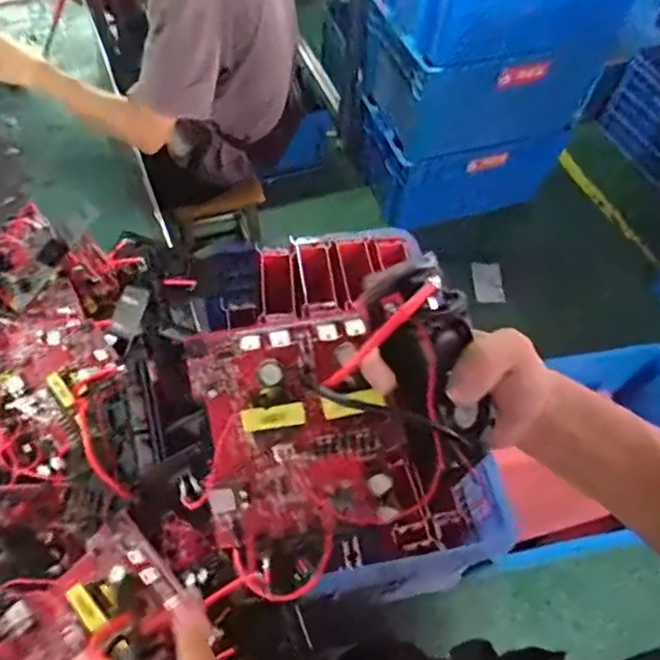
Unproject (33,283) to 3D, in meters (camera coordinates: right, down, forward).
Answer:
(-0.357, -0.056, 0.712)

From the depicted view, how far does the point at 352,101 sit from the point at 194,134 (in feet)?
2.925

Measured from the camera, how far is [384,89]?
5.580 ft

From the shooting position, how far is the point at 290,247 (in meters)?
1.037

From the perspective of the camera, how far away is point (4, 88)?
99.3 cm

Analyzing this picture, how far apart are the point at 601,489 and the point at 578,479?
0.052ft

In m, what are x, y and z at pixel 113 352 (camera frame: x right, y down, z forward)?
(-0.217, 0.023, 0.595)

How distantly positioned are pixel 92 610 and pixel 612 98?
2371 millimetres

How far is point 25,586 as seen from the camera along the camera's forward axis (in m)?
0.442

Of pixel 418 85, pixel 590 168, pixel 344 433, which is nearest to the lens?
pixel 344 433

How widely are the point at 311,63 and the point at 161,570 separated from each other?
2031 mm

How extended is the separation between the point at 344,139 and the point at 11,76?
1238 mm

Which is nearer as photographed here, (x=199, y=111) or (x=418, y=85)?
(x=199, y=111)

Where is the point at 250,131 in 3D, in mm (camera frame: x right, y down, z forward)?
(-159, -395, 1181)

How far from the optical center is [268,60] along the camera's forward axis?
1082 millimetres

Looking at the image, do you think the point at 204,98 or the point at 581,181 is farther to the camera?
the point at 581,181

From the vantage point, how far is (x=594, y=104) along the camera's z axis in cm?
221.9

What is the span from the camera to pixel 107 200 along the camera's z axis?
981 millimetres

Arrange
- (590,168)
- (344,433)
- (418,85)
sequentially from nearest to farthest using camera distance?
1. (344,433)
2. (418,85)
3. (590,168)

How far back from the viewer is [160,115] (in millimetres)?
983

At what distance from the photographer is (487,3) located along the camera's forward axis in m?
1.339

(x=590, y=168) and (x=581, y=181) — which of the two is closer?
(x=581, y=181)

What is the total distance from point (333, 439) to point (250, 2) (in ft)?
2.732
